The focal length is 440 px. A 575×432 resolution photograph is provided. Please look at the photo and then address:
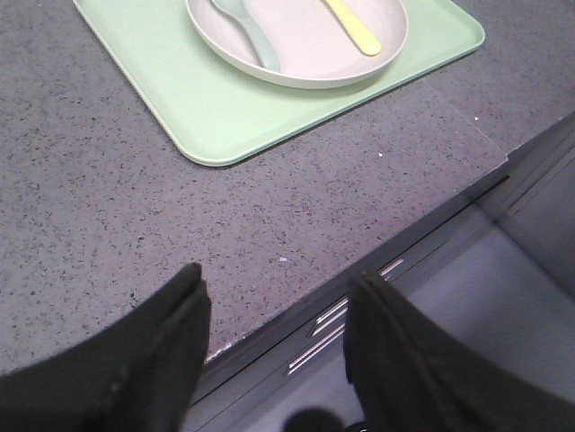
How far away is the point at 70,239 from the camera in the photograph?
0.994ft

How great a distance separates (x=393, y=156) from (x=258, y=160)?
121 mm

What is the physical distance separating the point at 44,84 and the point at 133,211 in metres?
0.15

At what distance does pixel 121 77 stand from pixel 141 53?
1.34 inches

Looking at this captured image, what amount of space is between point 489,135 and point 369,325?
36.8 cm

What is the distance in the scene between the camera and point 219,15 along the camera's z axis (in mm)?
446

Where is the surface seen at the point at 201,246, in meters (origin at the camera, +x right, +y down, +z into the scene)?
(-0.062, 0.036, 0.314)

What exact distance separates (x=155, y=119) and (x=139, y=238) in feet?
0.36

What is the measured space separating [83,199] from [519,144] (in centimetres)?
38.3

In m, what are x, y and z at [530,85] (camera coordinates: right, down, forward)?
(0.255, -0.116, 0.467)

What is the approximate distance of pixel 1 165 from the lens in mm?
327

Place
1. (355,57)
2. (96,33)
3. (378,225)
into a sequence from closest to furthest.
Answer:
(378,225), (96,33), (355,57)

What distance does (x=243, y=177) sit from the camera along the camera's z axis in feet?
1.15

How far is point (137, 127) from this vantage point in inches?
14.30

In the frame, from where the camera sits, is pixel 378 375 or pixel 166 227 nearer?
pixel 378 375

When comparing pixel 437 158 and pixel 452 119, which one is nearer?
pixel 437 158

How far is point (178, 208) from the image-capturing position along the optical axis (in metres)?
0.33

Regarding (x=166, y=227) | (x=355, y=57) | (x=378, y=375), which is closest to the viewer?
(x=378, y=375)

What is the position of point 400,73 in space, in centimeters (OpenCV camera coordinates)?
(11.3, -12.3, 44.6)

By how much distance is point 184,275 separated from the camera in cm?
10.8

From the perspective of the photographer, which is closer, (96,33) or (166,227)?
(166,227)

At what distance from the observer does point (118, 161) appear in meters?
0.34

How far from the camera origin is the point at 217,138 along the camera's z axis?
366 mm
